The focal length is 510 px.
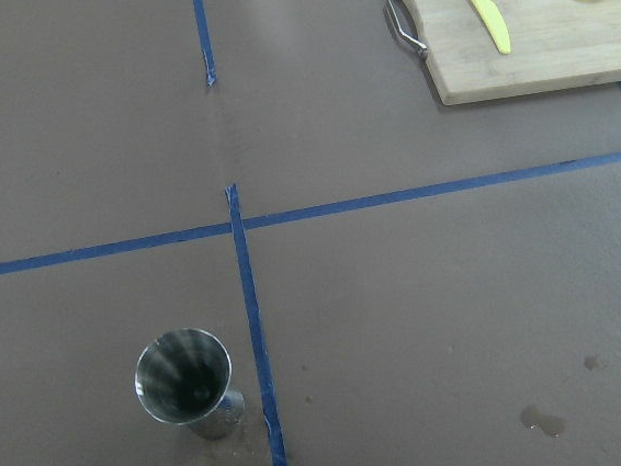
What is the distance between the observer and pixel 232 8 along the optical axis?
1.782ft

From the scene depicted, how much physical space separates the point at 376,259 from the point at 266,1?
1.039ft

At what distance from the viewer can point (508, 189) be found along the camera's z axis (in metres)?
0.450

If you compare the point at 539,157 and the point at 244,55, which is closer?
the point at 539,157

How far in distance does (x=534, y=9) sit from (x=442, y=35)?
4.32 inches

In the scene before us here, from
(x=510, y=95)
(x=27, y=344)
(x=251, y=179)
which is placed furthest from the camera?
(x=510, y=95)

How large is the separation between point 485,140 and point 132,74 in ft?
1.124

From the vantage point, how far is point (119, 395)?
0.362 m

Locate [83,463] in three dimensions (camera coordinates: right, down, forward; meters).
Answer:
(-0.153, 0.155, 0.342)

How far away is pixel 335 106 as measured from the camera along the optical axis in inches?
19.15

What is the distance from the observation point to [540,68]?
0.493m

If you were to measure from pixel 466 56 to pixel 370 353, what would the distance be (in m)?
0.306

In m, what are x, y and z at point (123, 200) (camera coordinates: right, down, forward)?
(-0.159, -0.028, 0.435)

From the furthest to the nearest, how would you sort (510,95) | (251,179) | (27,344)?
(510,95), (251,179), (27,344)

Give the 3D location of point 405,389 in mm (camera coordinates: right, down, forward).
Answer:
(69, 114, 369)

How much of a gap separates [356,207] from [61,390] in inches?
10.44

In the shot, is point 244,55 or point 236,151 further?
point 244,55

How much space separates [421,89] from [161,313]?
1.046 feet

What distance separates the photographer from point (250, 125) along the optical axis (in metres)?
0.474

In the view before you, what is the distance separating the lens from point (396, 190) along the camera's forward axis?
17.57 inches

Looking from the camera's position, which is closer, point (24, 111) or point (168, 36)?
point (24, 111)

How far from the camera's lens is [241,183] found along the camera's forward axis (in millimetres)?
445

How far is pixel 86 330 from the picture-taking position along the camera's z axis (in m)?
0.383
